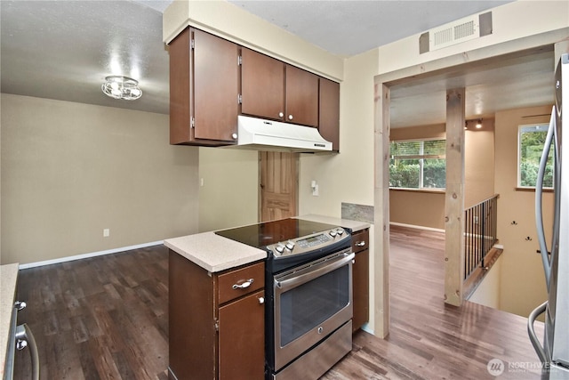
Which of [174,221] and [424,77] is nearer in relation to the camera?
[424,77]

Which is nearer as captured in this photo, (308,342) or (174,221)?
(308,342)

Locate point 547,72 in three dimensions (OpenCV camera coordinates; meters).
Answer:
(2.77, -1.24, 2.97)

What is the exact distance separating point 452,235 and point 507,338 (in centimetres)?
103

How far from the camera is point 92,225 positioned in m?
4.54

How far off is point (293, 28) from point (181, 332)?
222 centimetres

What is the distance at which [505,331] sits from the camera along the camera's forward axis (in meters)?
2.52

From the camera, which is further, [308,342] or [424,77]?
[424,77]

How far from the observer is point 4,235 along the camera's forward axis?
3.88 metres

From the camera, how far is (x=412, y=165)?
6.84 meters

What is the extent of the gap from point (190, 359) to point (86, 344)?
4.31 ft

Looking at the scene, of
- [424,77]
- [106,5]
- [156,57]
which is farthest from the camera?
[156,57]

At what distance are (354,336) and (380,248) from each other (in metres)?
0.81

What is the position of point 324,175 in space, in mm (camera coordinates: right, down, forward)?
(406, -143, 2836)

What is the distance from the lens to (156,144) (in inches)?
201

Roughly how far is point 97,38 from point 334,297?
2761 mm

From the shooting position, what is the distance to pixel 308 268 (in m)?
1.84

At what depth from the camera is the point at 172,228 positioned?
540 cm

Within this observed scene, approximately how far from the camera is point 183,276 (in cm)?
170

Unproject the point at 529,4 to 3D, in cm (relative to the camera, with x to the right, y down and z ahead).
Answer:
(147, -112, 170)

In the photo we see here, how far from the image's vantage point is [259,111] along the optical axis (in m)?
2.04

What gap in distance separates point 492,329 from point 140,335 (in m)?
3.13

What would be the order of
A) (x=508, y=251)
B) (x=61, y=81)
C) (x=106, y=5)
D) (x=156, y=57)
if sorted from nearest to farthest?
1. (x=106, y=5)
2. (x=156, y=57)
3. (x=61, y=81)
4. (x=508, y=251)
